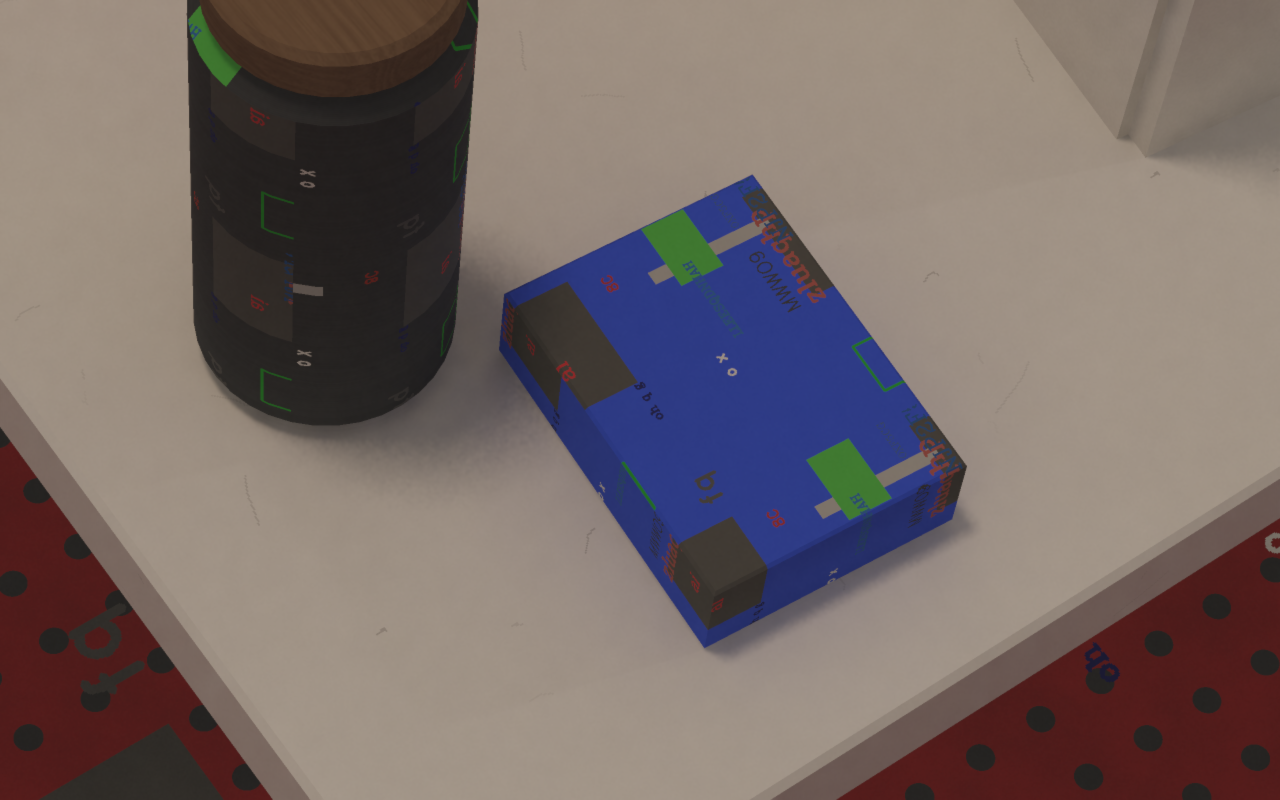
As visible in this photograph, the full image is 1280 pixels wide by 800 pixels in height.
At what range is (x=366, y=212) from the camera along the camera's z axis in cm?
94.4

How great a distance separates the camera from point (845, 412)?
3.306ft

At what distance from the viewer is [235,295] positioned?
98.4cm

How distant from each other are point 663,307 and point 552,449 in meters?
0.043

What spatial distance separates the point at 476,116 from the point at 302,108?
165 millimetres

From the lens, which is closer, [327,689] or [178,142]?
[327,689]

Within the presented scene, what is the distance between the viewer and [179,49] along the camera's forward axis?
107.8cm

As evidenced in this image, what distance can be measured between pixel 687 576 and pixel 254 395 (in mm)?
111

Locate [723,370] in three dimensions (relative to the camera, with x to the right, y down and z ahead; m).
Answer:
(0.019, -0.007, 1.011)

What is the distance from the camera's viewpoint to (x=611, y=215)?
1063mm

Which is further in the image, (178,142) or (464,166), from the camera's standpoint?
(178,142)

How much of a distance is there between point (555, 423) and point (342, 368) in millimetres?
57

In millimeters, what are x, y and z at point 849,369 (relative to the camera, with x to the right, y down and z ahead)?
(48, -7, 1014)

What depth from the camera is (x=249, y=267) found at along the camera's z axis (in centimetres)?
96.9

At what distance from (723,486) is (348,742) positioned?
0.103 metres

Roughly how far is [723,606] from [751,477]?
0.031m

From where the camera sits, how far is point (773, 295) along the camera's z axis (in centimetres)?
102.3

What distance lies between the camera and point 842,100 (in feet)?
3.560

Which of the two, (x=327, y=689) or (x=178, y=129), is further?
(x=178, y=129)

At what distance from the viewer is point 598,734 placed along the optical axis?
991 mm

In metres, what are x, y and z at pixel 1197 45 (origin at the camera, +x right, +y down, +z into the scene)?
(0.133, -0.085, 1.047)
